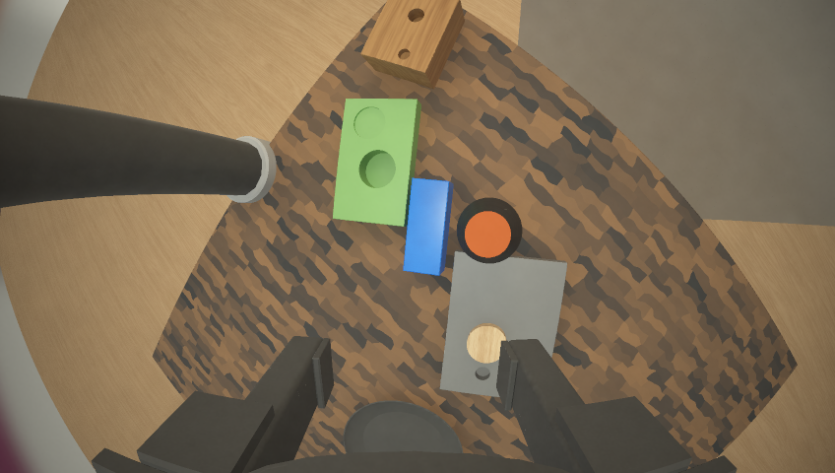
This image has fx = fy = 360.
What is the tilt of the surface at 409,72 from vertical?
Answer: 1 degree
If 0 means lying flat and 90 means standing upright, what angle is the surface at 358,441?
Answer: 23 degrees
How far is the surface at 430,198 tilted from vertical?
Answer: 90 degrees
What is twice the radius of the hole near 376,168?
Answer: 0.043 m
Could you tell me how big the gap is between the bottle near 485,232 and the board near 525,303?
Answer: 0.004 m
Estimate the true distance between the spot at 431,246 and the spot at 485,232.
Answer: 0.141 m
